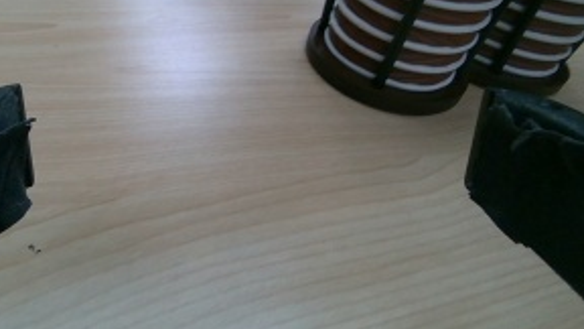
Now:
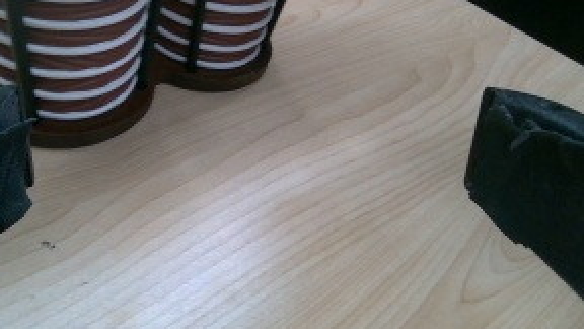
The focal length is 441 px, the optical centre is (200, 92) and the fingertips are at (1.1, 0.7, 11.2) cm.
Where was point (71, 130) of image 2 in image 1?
[411, 100]
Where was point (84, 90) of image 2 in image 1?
[430, 66]
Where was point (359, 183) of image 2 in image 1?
out of view
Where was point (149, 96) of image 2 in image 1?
[464, 87]
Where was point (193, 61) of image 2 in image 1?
[501, 65]
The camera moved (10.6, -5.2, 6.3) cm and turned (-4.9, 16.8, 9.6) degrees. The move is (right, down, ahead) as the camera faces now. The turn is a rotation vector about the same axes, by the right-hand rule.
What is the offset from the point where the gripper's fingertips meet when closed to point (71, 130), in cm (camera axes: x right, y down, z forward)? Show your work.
Same point in image 1: (411, 100)
Lens distortion: small
With the camera's turn undone = (411, 100) rotated by (4.9, -16.8, -9.6) degrees = (265, 41)
Shift in x = 265 - 71 = 194 px
Pixels from centre = 265 - 200 = 65 px
Depth = (focal length * move right - pixels from centre * move ahead) / shift = (441 * 10.6 - 65 * 6.3) / 194 = (4674.6 - 409.5) / 194 = 4265.1 / 194 = 22.0 cm
Right of the camera = (x - centre x) * depth / focal length = (71 - 200) * 22.0 / 441 = -6.4 cm
Down from the camera = (y - centre y) * depth / focal length = (130 - 92) * 22.0 / 441 = 1.9 cm
From the fingertips = (right, down, depth) - fingertips = (-6.4, 1.9, 22.0) - (1.1, 0.7, 11.2) = (-7.5, 1.2, 10.8) cm
Between the fingers? no
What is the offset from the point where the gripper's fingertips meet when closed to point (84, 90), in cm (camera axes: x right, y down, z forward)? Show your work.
Same point in image 1: (430, 66)
Lens distortion: small
With the camera's turn undone = (430, 66) rotated by (4.9, -16.8, -9.6) degrees = (276, 8)
Shift in x = 276 - 84 = 192 px
Pixels from centre = 276 - 200 = 76 px
Depth = (focal length * move right - pixels from centre * move ahead) / shift = (441 * 10.6 - 76 * 6.3) / 192 = (4674.6 - 478.8) / 192 = 4195.8 / 192 = 21.9 cm
Right of the camera = (x - centre x) * depth / focal length = (84 - 200) * 21.9 / 441 = -5.8 cm
Down from the camera = (y - centre y) * depth / focal length = (90 - 92) * 21.9 / 441 = -0.1 cm
From the fingertips = (right, down, depth) - fingertips = (-5.8, -0.1, 21.9) - (1.1, 0.7, 11.2) = (-6.9, -0.8, 10.7) cm
Between the fingers? no
